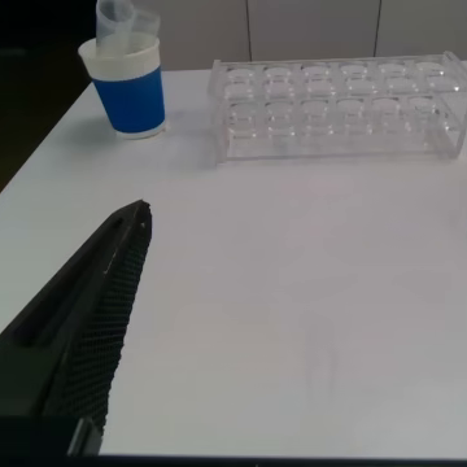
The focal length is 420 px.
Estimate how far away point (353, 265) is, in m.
0.305
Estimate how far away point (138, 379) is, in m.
0.246
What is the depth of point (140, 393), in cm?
24.0
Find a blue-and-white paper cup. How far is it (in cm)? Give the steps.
Location: (125, 75)
Opposite edges: (97, 90), (161, 85)
Size in the image = √((161 - 97)² + (90 - 85)²) = 64 px
Physical size ≈ 6.4 cm
Distance = focal length × physical size / size in the image = 420 × 6.4 / 64 = 42.0 cm
